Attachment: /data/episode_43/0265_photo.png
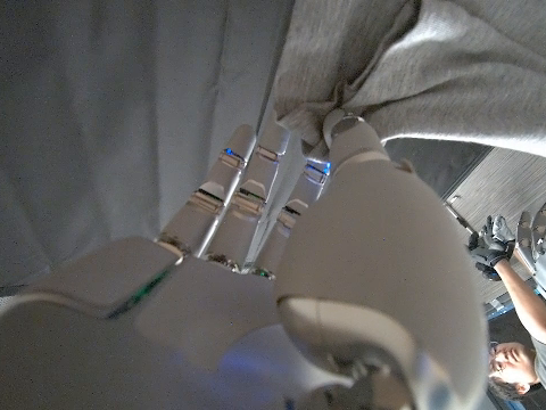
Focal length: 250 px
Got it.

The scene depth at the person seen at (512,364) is 112 centimetres.
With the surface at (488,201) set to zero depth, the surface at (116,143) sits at -119 centimetres.
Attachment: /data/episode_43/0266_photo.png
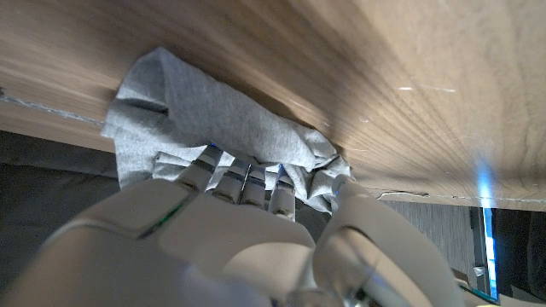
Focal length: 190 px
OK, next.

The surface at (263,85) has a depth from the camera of 10 centimetres.
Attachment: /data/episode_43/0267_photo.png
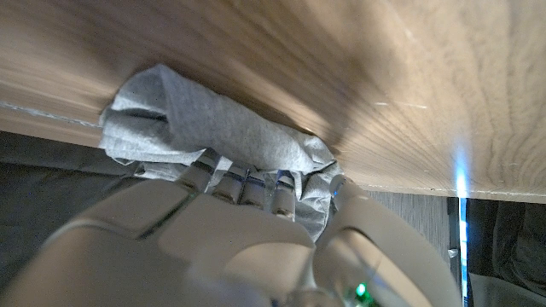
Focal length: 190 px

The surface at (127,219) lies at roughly 6 centimetres from the camera.
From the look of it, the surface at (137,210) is 6 centimetres from the camera.
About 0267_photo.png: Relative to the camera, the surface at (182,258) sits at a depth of 5 centimetres.
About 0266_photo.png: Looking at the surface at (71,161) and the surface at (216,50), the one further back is the surface at (71,161).
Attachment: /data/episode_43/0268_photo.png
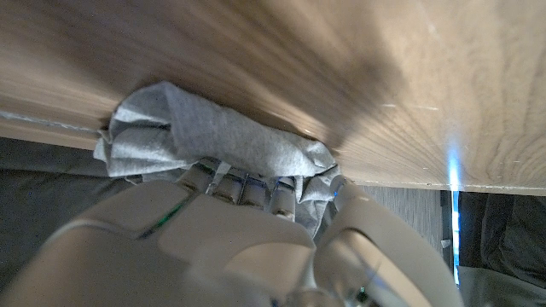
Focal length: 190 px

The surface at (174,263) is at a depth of 5 centimetres.
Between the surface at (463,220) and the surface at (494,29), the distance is 188 centimetres.
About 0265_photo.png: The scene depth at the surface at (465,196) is 167 centimetres.
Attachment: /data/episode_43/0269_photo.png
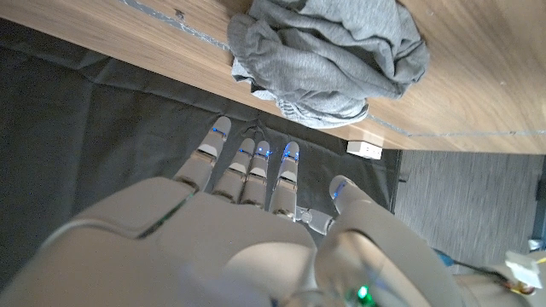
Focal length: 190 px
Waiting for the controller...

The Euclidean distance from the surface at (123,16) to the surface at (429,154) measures 210 centimetres.
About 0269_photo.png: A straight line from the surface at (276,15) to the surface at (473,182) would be 203 centimetres long.
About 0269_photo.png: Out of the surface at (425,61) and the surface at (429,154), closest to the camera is the surface at (425,61).
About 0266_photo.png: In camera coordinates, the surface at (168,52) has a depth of 8 centimetres.
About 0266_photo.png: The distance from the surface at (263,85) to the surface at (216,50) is 3 centimetres.
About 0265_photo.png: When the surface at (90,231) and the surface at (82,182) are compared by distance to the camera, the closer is the surface at (82,182).
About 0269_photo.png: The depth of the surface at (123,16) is 26 centimetres.
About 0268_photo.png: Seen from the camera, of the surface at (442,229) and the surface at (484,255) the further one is the surface at (442,229).
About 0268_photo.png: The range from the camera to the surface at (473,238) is 124 centimetres.
